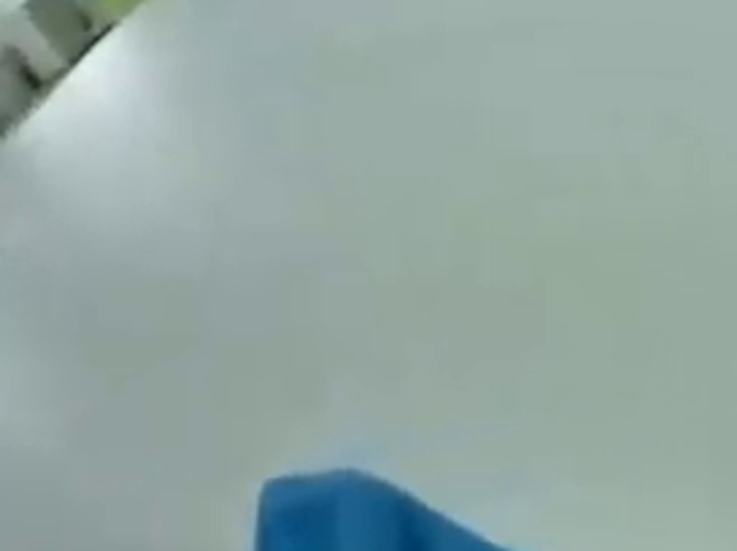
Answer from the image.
distance from camera to the surface at x=649, y=79?
roughly 8.8 inches
Estimate how far from the lens the surface at x=133, y=411 is.
roughly 8.1 inches
From the camera, how far is the surface at x=638, y=14?
roughly 10.3 inches
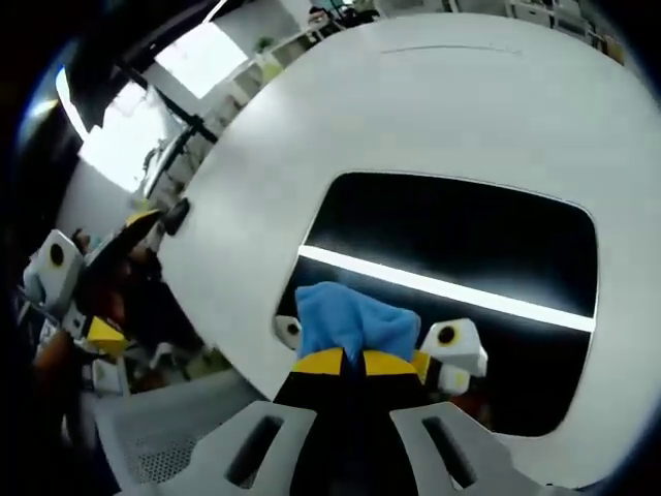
distance from camera to the cloth at pixel x=346, y=320?
roughly 4.6 inches
Estimate how far from the lens the surface at x=201, y=252 is.
roughly 11.4 inches
From the camera, how far is the surface at x=448, y=360?
roughly 4.0 inches
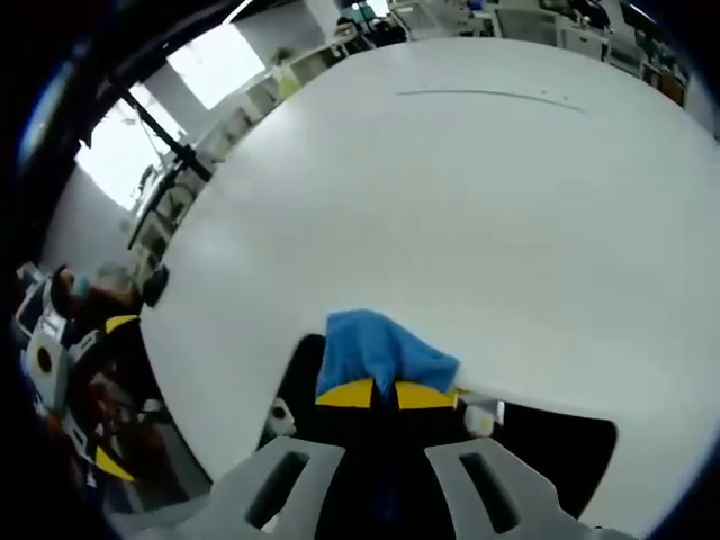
distance from camera to the blue cloth at pixel x=377, y=351?
roughly 4.7 inches
Estimate how far from the lens the surface at x=509, y=306 is.
roughly 5.1 inches
From the camera, how far is the surface at x=465, y=128?
roughly 8.5 inches
